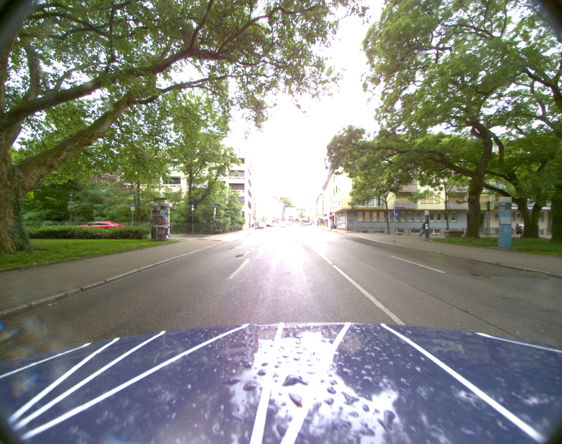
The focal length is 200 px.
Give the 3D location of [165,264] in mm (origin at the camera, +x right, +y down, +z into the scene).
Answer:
(-4779, 1644, 8077)

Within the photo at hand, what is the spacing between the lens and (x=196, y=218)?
24701 millimetres

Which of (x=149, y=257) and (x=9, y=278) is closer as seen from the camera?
(x=9, y=278)

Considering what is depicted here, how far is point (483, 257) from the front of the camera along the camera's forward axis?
9203 mm

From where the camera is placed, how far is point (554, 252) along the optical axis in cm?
888

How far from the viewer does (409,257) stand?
953 cm

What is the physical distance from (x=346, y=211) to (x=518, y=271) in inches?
1144

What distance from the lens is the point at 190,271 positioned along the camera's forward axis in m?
7.13

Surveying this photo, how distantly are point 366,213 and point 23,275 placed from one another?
121 feet

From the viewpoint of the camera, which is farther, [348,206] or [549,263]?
[348,206]

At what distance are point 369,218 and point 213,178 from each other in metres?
26.4

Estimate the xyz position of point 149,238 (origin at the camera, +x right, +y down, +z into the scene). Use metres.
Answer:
(-11.28, 1.18, 16.74)

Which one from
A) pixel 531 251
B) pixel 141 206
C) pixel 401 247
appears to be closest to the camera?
pixel 531 251

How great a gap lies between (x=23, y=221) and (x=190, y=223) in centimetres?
1696

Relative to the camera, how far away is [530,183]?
10.6 meters

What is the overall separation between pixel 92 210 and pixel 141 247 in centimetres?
2158

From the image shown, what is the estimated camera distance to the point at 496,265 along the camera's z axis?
7594 mm

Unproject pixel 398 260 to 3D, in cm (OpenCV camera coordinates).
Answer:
(516, 162, 872)

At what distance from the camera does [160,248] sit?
11890 millimetres

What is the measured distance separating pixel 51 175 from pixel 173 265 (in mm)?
6574

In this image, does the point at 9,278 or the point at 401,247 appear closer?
the point at 9,278

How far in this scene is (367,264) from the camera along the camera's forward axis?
7.84m

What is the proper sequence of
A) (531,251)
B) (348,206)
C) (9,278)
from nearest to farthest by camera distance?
(9,278) < (531,251) < (348,206)
